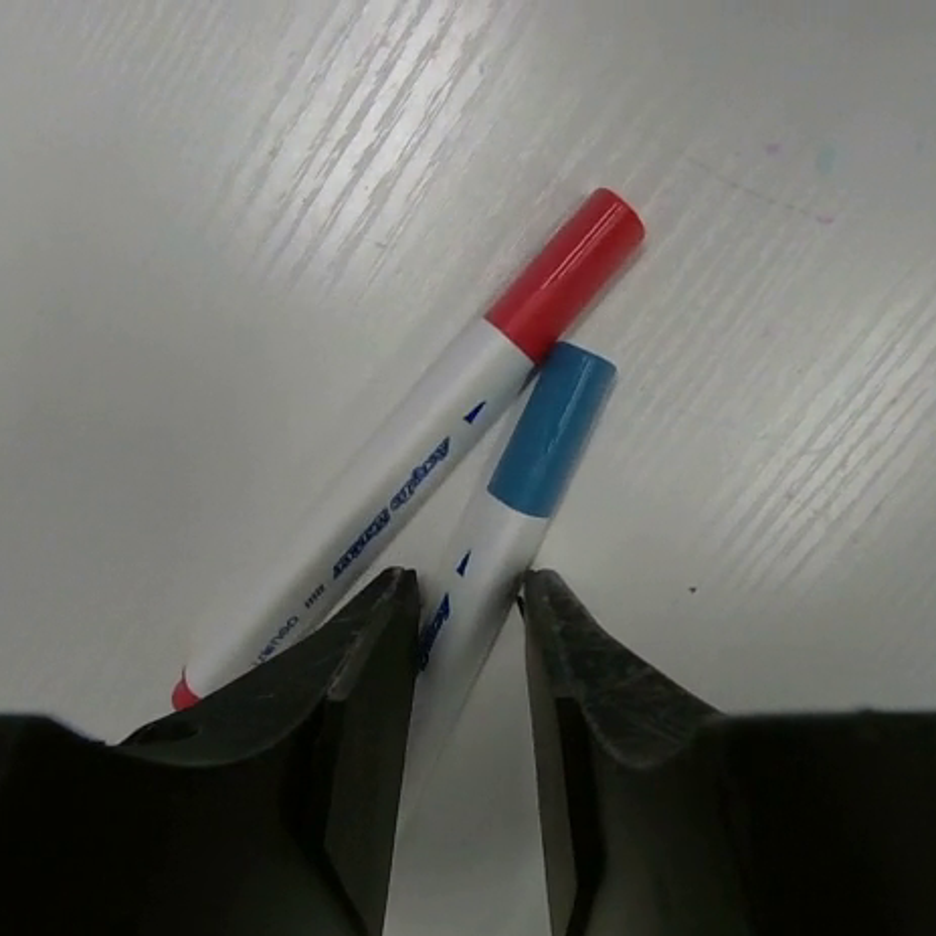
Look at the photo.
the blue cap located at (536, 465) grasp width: 12 millimeters
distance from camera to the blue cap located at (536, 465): 137 millimeters
